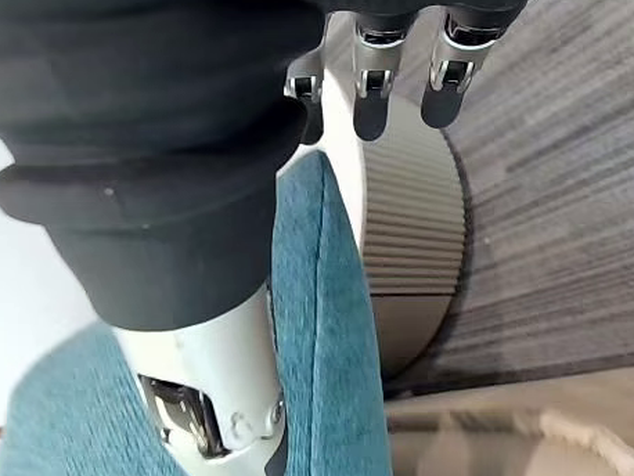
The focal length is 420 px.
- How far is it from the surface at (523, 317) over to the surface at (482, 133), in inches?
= 11
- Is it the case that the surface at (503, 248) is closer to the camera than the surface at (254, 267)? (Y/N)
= N
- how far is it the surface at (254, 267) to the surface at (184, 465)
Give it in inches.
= 2
